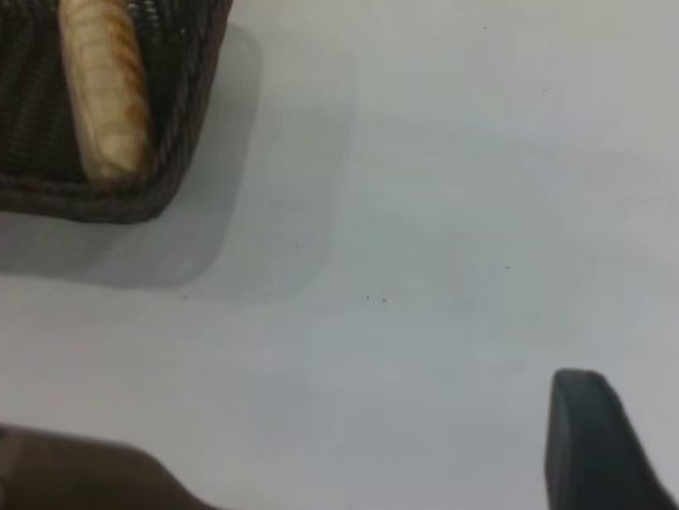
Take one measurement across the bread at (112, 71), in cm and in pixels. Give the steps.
Actual size ≈ 4.1 cm
Edges: (67, 80), (142, 66)
Apparent size = √((142 − 67)² + (80 − 66)²) = 76 px
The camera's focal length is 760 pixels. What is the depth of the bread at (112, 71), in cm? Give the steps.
Distance from the camera = focal length × actual size ÷ apparent size = 760 × 4.1 ÷ 76 = 41.0 cm
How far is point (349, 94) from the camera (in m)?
0.509
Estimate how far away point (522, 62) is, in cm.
52.9
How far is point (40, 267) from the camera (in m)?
0.442
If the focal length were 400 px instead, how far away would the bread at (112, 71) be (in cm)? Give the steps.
Distance from the camera = focal length × actual size ÷ apparent size = 400 × 4.1 ÷ 76 = 21.6 cm
